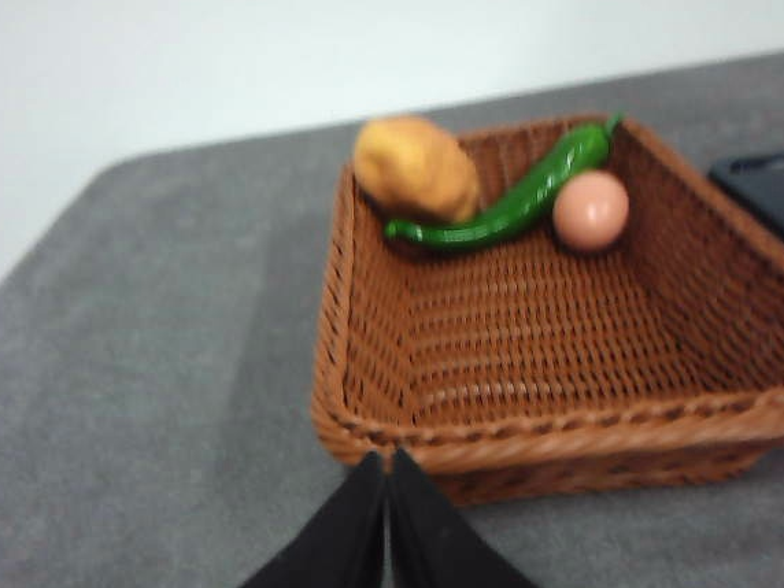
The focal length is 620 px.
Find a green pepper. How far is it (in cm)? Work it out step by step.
Pixel: (514, 200)
Opposite edges: (420, 245), (610, 150)
Span in pixels = √((610 − 420)² + (245 − 150)²) = 212 px
Actual span ≈ 13.6 cm
Distance = focal length × actual span / span in pixels = 620 × 13.6 / 212 = 39.8 cm
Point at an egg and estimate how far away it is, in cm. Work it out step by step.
Pixel: (590, 210)
Opposite edges: (553, 211), (628, 211)
Span in pixels = 628 − 553 = 75 px
Actual span ≈ 4.1 cm
Distance = focal length × actual span / span in pixels = 620 × 4.1 / 75 = 33.9 cm
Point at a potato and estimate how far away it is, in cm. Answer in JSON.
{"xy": [417, 169], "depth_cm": 35.4}
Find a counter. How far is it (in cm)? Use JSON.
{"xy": [145, 402], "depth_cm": 33.6}
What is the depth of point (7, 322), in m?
0.429
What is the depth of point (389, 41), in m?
0.658
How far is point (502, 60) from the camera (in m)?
0.677
